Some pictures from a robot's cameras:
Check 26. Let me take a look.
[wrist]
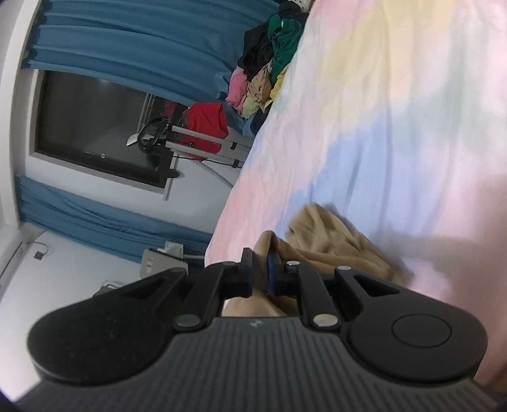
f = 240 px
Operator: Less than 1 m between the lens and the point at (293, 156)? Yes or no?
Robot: Yes.
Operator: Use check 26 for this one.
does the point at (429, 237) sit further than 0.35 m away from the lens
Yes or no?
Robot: No.
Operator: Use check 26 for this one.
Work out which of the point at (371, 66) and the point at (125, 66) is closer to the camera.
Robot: point at (371, 66)
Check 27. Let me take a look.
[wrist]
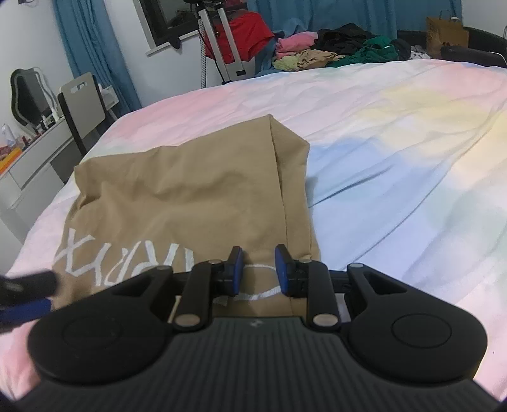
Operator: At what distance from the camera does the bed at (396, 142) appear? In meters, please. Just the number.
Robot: 0.25
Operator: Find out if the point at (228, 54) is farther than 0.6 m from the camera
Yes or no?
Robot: Yes.
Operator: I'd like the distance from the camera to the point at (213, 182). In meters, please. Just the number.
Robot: 0.17
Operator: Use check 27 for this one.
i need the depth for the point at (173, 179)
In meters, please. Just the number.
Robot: 0.20
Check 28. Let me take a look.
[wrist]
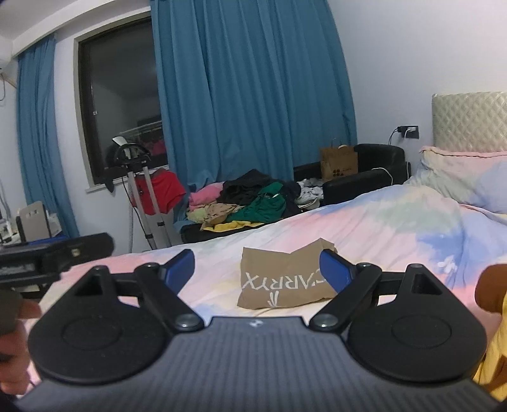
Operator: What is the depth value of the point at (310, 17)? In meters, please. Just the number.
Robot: 1.57
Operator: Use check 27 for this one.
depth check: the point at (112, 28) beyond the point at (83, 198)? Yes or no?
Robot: Yes.
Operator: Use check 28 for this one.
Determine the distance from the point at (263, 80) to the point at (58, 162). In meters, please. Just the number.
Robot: 1.88
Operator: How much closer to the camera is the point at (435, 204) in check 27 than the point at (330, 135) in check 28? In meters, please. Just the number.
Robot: 1.70
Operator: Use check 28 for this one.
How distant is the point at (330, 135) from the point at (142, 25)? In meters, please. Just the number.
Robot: 1.98
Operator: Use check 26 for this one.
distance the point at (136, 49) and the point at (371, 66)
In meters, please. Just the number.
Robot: 1.54
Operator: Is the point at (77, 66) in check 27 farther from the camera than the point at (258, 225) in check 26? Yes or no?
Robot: Yes.
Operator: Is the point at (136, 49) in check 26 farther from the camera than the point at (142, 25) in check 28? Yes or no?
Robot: No.
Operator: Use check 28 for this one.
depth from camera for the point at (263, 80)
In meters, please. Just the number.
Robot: 1.67
